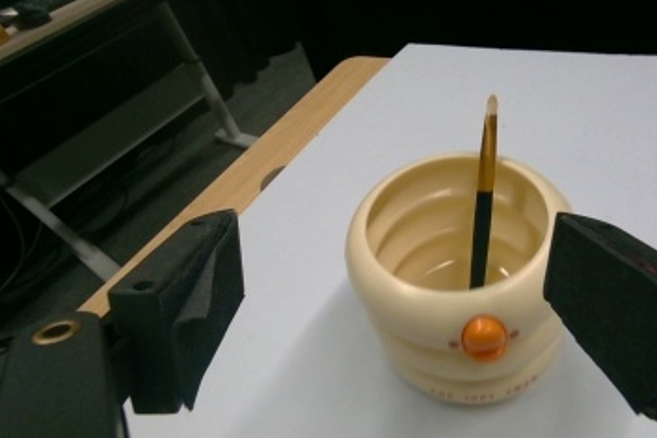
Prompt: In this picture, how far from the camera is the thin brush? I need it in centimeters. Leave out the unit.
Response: 18.7

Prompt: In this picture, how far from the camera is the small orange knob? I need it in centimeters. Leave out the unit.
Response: 14.7

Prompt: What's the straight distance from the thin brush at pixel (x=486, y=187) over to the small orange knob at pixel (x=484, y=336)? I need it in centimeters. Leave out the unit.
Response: 7.1

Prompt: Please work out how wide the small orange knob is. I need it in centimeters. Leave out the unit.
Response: 1.7

